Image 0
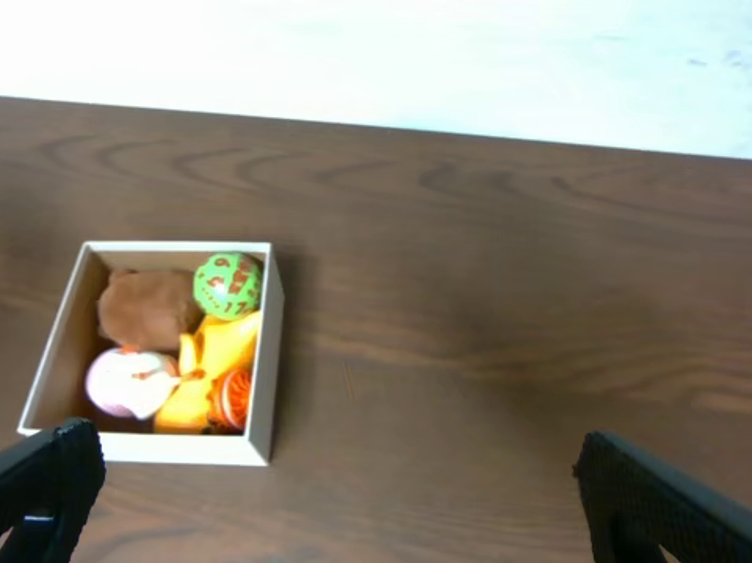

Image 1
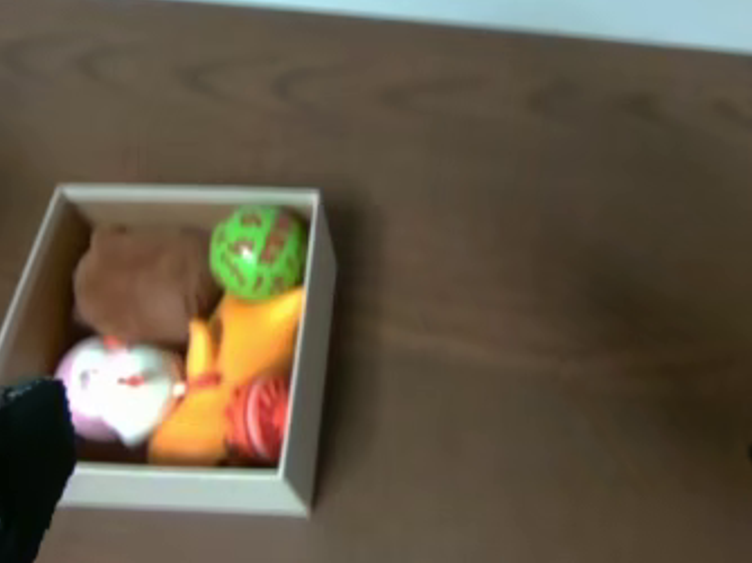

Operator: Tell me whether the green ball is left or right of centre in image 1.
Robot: left
